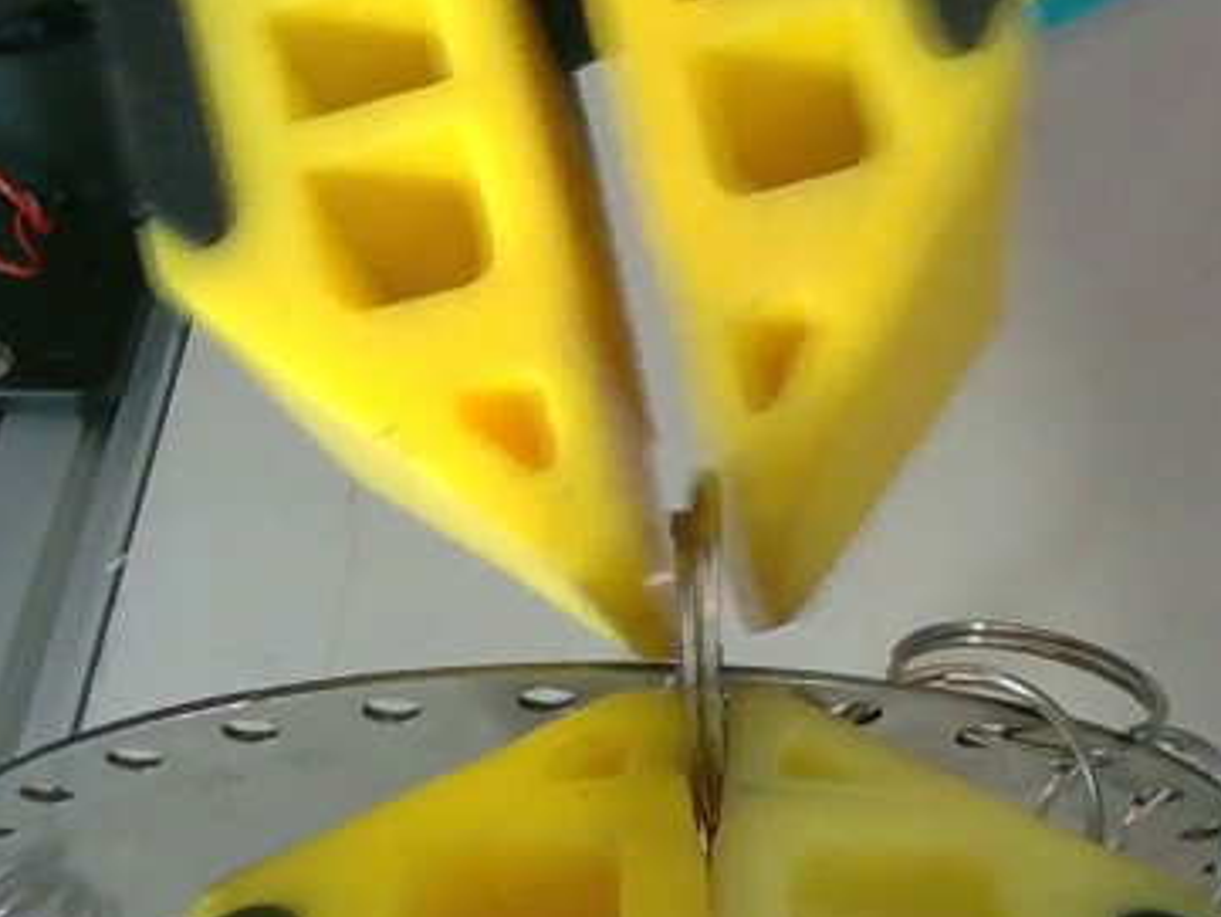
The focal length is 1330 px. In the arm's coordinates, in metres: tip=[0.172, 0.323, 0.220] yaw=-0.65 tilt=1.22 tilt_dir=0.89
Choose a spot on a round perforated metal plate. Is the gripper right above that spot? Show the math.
Round perforated metal plate: at (99, 837)
Spot straight below the gripper: (709, 762)
Error right in the image ≈ -0.054 m
Error up in the image ≈ 0.007 m (measured in the arm's xy plane; from this camera angle, the point appears below the landing spot)
Image right, in the arm's axes = (cos(yaw), sin(yaw)) = (cos(-0.65), sin(-0.65)) = (0.796, -0.605)
Image up, in the arm's axes = (-sin(yaw), cos(yaw)) = (0.605, 0.796)
Move = error right · image right + error up · image up = -0.054 · (0.796, -0.605) + 0.007 · (0.605, 0.796) = (-0.039, 0.038) m
Target = tip + move = (0.172, 0.323) + (-0.039, 0.038) = (0.133, 0.361) m
Length of the move = √((-0.039)² + 0.038²) = 0.054 m
Lined up (within 0.02 m)? 0.054 ≥ 0.02, so no
